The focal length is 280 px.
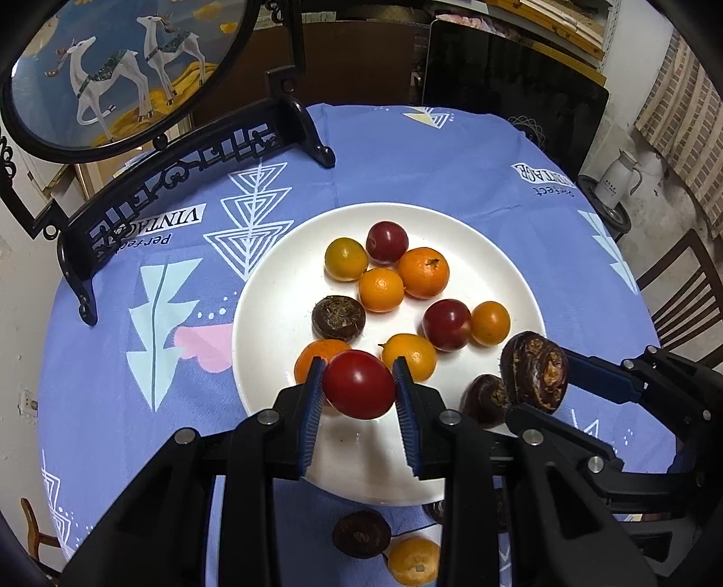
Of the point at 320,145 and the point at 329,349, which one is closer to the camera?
the point at 329,349

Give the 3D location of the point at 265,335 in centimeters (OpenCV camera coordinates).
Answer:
(-7.2, 3.0, 20.5)

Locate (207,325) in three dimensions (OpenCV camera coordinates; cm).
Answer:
(-13.7, 2.7, 22.7)

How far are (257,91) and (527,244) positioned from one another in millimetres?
990

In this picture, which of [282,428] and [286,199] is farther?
[286,199]

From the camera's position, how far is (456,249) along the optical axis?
0.258 metres

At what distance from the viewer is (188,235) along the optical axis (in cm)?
28.0

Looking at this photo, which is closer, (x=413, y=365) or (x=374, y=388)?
(x=374, y=388)

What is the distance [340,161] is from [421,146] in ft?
0.437

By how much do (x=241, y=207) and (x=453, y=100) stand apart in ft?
3.134

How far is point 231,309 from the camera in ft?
0.774

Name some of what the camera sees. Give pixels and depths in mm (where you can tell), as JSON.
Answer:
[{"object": "black framed deer screen", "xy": [190, 149], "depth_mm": 255}, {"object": "white plate", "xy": [482, 265], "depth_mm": 248}, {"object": "chair", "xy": [687, 289]}, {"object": "water chestnut", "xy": [362, 535]}, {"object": "red plum", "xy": [358, 384], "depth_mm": 101}, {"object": "orange", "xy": [414, 560]}]

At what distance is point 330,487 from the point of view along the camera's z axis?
5.59 inches

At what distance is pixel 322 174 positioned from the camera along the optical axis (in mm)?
335

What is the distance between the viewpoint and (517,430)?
3.76 inches

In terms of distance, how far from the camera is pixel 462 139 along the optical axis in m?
0.392

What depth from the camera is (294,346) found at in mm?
214

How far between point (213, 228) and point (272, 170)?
120mm
